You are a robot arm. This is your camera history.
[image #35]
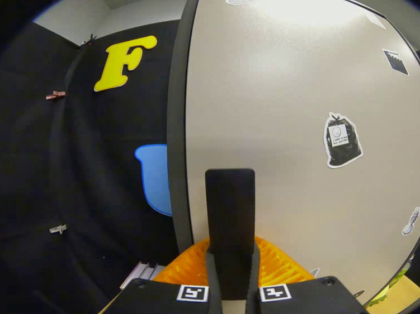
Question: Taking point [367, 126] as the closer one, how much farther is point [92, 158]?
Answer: It's 51.5 cm deeper.

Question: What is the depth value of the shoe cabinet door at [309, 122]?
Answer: It's roughly 13.0 cm from the lens.

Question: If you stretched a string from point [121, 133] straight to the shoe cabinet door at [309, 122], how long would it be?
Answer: Approximately 66.2 cm.

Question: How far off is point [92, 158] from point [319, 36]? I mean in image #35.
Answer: The distance is about 79.0 cm.

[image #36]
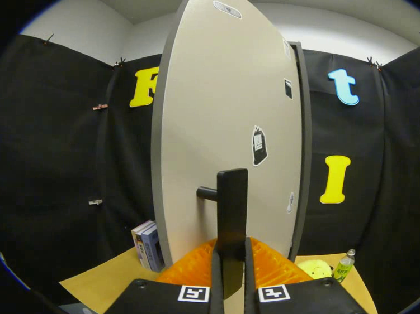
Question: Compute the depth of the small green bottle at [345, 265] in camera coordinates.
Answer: Approximately 37.7 cm.

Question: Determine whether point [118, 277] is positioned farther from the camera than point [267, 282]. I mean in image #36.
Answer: yes

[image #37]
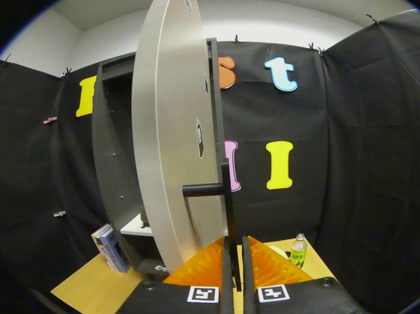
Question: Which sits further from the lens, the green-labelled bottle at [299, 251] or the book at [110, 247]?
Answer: The book lies farther out.

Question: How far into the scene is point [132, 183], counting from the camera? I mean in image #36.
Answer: Around 101.0 cm.

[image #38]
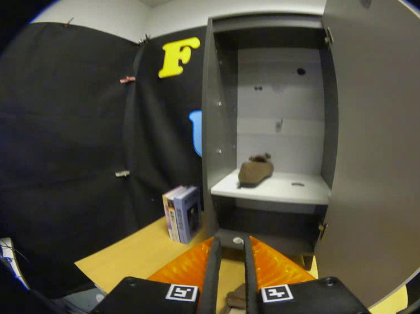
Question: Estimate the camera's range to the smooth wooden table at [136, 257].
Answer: Around 56.2 cm.

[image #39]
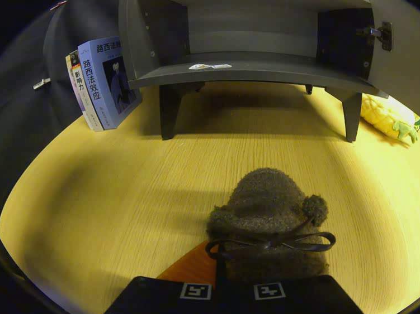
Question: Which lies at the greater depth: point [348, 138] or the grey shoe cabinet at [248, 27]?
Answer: The grey shoe cabinet at [248, 27] is farther.

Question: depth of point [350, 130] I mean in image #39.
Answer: The depth is 24.6 cm.

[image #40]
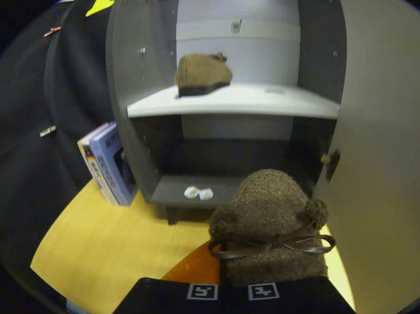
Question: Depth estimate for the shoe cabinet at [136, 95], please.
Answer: The shoe cabinet at [136, 95] sits about 28.9 cm away.

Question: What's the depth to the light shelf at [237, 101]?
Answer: It's roughly 24.9 cm from the lens.

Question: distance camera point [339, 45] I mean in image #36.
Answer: 71.1 cm or so.

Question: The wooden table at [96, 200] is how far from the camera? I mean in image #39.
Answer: Its depth is about 22.9 cm.

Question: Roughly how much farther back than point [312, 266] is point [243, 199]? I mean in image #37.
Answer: Looks like 42.5 cm.

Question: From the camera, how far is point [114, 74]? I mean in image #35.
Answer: About 63.2 cm from the camera.

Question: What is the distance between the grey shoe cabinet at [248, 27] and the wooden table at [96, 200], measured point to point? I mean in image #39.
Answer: I'd say 54.7 cm.

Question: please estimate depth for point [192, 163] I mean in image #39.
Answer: Maybe 26.4 cm.

